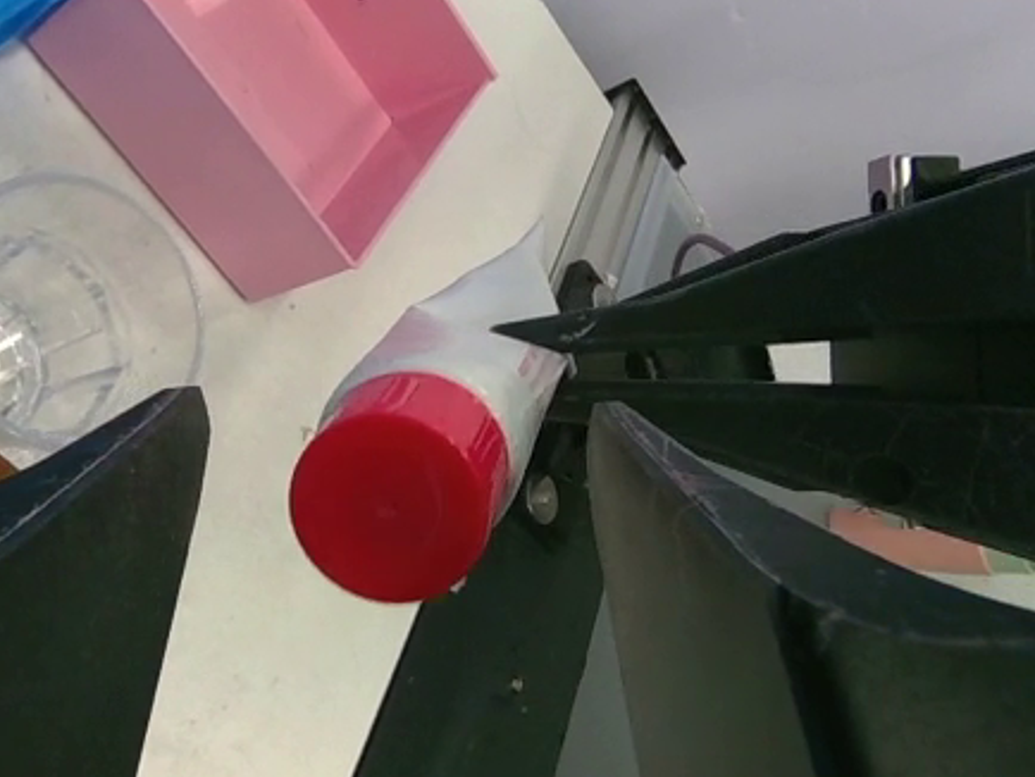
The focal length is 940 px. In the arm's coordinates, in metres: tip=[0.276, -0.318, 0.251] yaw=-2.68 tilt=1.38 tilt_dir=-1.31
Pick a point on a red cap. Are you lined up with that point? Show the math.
Red cap: at (399, 482)
Where the gripper would land if lowered vertically: (392, 416)
Error right in the picture ≈ -0.018 m
Error up in the picture ≈ -0.017 m
Picture right, in the arm's axes = (cos(yaw), sin(yaw)) = (cos(-2.68), sin(-2.68)) = (-0.895, -0.445)
Picture up, in the arm's axes = (-sin(yaw), cos(yaw)) = (0.445, -0.895)
Move = error right * picture right + error up * picture up = -0.018 * (-0.895, -0.445) + (-0.017) * (0.445, -0.895) = (0.009, 0.023) m
Target = tip + move = (0.276, -0.318) + (0.009, 0.023) = (0.285, -0.295) m
Length of the move = sqrt(0.009^2 + 0.023^2) = 0.025 m
Lined up (within 0.02 m)? 0.025 >= 0.02, so no
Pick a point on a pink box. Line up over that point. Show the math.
Pink box: at (268, 53)
Where the gripper would land if lowered vertically: (392, 416)
Error right in the picture ≈ 0.121 m, after correcting for the viewing angle (in raw pixels, the point is left of the landing spot)
Error up in the picture ≈ 0.263 m
Picture right, in the arm's axes = (cos(yaw), sin(yaw)) = (cos(-2.68), sin(-2.68)) = (-0.895, -0.445)
Picture up, in the arm's axes = (-sin(yaw), cos(yaw)) = (0.445, -0.895)
Move = error right * picture right + error up * picture up = 0.121 * (-0.895, -0.445) + 0.263 * (0.445, -0.895) = (0.009, -0.289) m
Target = tip + move = (0.276, -0.318) + (0.009, -0.289) = (0.285, -0.607) m
Length of the move = sqrt(0.009^2 + (-0.289)^2) = 0.289 m
Lined up before moving (within 0.02 m)? 0.289 >= 0.02, so no
